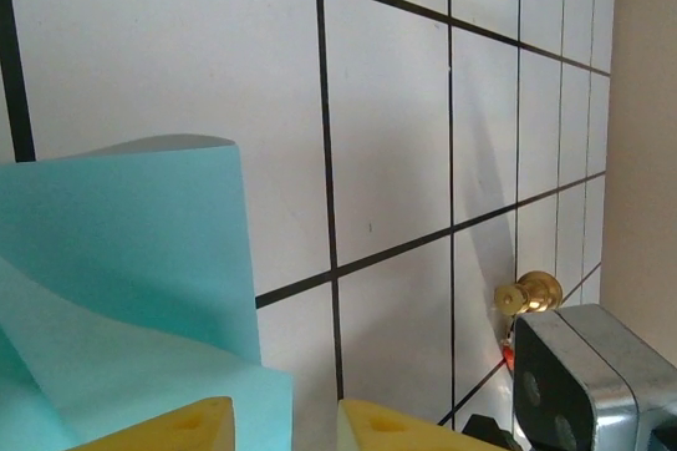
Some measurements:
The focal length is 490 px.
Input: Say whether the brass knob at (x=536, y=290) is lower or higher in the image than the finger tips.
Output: In the image, the brass knob at (x=536, y=290) appears higher than the finger tips.
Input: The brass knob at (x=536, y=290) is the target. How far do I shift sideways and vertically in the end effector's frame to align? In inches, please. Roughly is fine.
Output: Shift 6 in to the right and 4 in down.
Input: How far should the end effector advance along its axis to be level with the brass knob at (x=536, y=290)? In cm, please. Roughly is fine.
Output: 19 cm along the approach axis.
